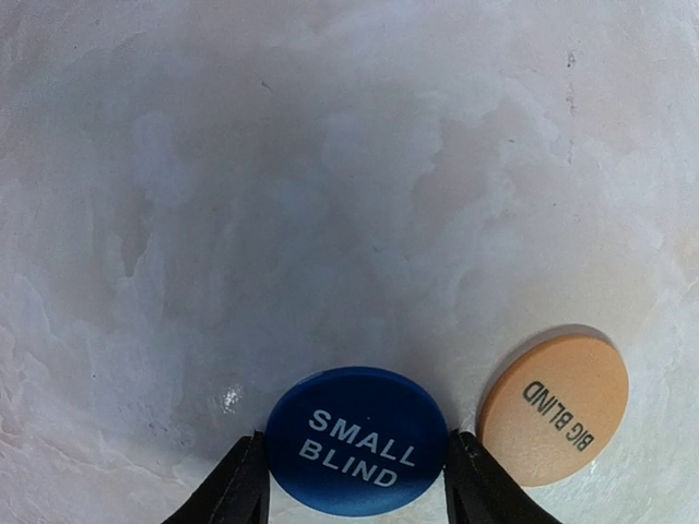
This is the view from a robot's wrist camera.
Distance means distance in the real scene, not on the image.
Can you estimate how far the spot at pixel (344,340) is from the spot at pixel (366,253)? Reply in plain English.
I'd say 2.1 centimetres.
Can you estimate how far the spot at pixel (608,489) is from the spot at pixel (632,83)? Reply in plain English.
I'd say 13.3 centimetres.
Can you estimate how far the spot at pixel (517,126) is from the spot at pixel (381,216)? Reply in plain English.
I'd say 4.0 centimetres.
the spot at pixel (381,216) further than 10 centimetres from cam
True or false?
false
